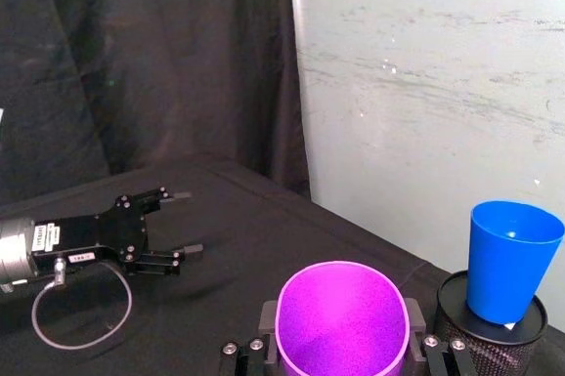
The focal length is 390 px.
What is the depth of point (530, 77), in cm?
59.6
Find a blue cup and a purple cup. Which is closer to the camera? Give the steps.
Blue cup: pixel (500, 222), depth ≈ 31.1 cm
Purple cup: pixel (342, 315), depth ≈ 16.9 cm
Compare the depths: 16.9 < 31.1
Closer to the camera: purple cup
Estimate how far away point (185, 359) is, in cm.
38.5
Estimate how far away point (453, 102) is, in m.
0.71
